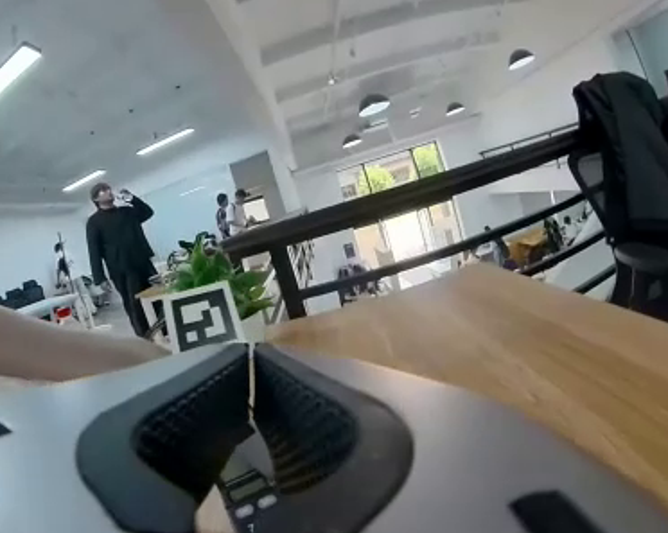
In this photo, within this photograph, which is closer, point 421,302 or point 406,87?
point 421,302

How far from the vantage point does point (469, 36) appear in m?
4.915

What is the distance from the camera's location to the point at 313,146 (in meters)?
6.683

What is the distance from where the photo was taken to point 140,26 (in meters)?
1.842

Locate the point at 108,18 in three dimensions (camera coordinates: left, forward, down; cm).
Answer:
(226.6, 147.9, -267.4)

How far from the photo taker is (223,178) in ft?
17.472

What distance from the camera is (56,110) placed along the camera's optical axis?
231.3cm

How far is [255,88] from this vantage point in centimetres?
196.5

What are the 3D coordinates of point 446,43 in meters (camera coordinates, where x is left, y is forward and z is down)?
(-2.847, 4.940, -4.667)

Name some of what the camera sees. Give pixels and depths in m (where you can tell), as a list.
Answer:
- standing person (119,243)
- dark jacket (650,176)
- black railing (424,198): 0.821 m

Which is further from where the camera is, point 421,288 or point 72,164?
point 72,164

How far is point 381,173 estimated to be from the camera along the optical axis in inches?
276.47

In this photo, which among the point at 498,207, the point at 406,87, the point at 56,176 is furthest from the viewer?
the point at 498,207

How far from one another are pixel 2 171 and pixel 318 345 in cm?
729.9

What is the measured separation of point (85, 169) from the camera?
4452mm

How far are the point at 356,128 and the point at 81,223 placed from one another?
7866mm

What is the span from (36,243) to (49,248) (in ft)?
1.168

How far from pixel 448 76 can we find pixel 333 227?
7924mm
